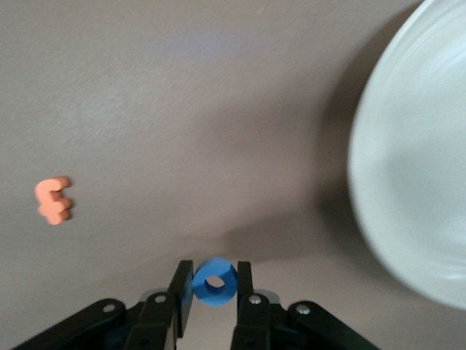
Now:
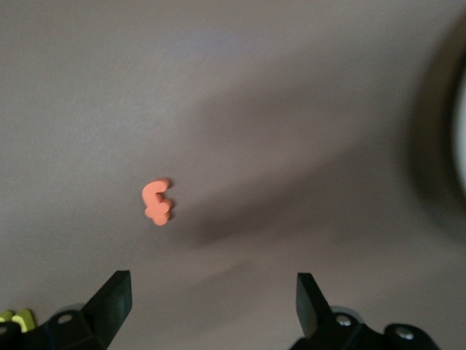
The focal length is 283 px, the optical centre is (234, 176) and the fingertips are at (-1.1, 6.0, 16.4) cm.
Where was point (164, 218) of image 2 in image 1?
[58, 218]
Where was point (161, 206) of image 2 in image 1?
[55, 205]
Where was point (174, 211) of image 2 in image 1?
[72, 211]
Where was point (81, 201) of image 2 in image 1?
out of view
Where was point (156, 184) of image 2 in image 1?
[51, 181]
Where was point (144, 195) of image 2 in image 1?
[38, 192]
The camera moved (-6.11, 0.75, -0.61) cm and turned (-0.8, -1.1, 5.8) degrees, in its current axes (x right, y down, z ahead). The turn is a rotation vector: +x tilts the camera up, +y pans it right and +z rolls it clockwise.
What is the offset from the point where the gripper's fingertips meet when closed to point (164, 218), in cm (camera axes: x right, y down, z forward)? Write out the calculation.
Same point in image 1: (58, 218)
Lens distortion: small
With the camera's turn undone = (58, 218) rotated by (0.8, 1.1, -5.8) degrees = (71, 231)
Disparity in x = 71 - 164 = -93 px
Pixels from centre = 71 - 234 = -163 px
Depth = (focal length * move right - pixels from centre * move ahead) / disparity = (283 * (-6.11) - (-163) * (-0.61)) / (-93) = (-1729.13 - 99.43) / (-93) = -1828.56 / (-93) = 19.7 cm
Right of the camera = (x - centre x) * depth / focal length = (164 - 234) * 19.7 / 283 = -4.9 cm
Down from the camera = (y - centre y) * depth / focal length = (218 - 176) * 19.7 / 283 = 2.9 cm
From the fingertips = (right, down, depth) - fingertips = (-4.9, 2.9, 19.7) - (-1.1, 6.0, 16.4) = (-3.8, -3.1, 3.3) cm
Would closing now pinch that exact spot? no
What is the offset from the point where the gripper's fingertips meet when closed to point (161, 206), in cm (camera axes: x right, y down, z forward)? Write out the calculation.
Same point in image 1: (55, 205)
Lens distortion: small
With the camera's turn undone = (55, 205) rotated by (0.8, 1.1, -5.8) degrees = (66, 218)
Disparity in x = 66 - 161 = -95 px
Pixels from centre = 66 - 234 = -168 px
Depth = (focal length * move right - pixels from centre * move ahead) / disparity = (283 * (-6.11) - (-168) * (-0.61)) / (-95) = (-1729.13 - 102.48) / (-95) = -1831.61 / (-95) = 19.3 cm
Right of the camera = (x - centre x) * depth / focal length = (161 - 234) * 19.3 / 283 = -5.0 cm
Down from the camera = (y - centre y) * depth / focal length = (206 - 176) * 19.3 / 283 = 2.0 cm
From the fingertips = (right, down, depth) - fingertips = (-5.0, 2.0, 19.3) - (-1.1, 6.0, 16.4) = (-3.9, -4.0, 2.9) cm
Would closing now pinch that exact spot? no
